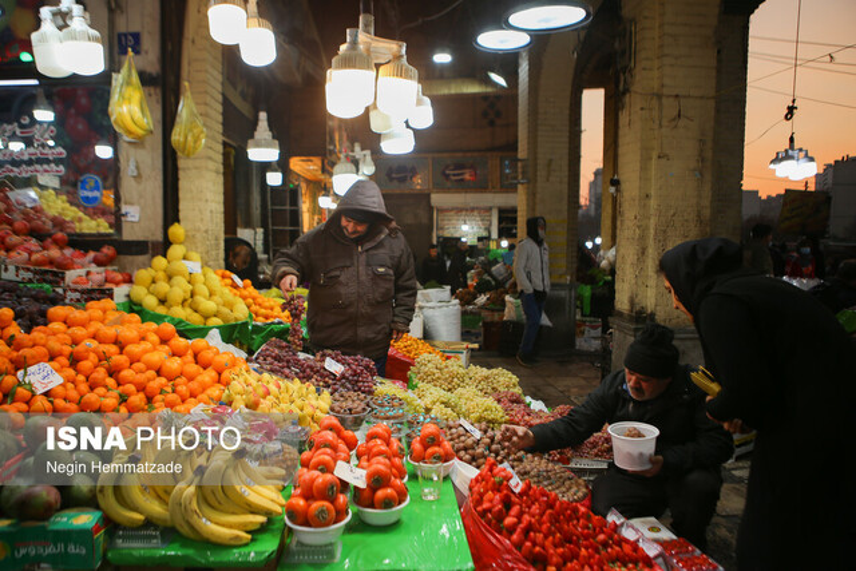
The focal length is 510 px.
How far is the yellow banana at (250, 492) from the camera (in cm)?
181.4
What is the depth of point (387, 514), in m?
1.945
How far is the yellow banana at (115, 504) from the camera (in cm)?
173.8
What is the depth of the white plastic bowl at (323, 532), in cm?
176.4
